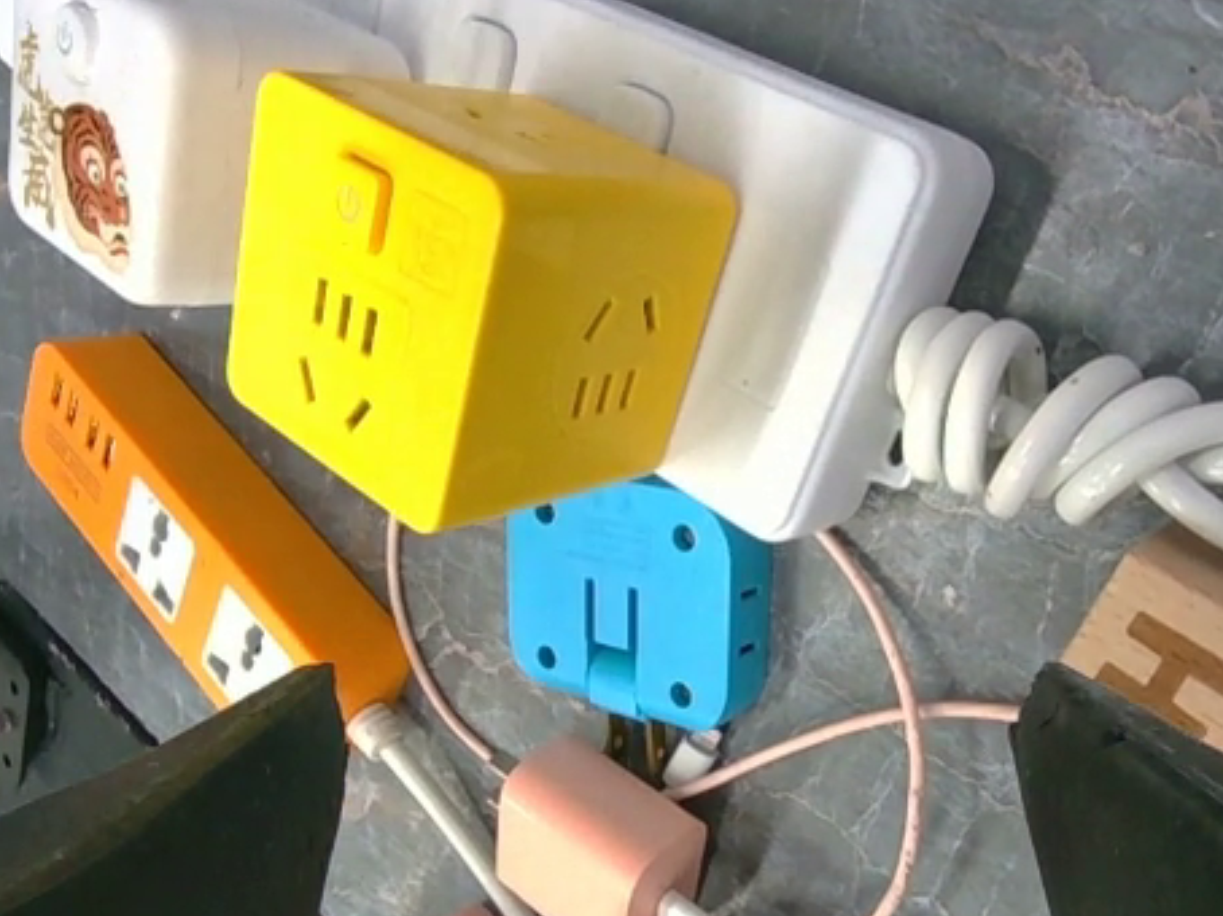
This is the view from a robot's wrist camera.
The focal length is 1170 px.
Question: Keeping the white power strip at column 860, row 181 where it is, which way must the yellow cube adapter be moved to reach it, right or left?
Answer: Right.

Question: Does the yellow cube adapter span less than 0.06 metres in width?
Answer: No.

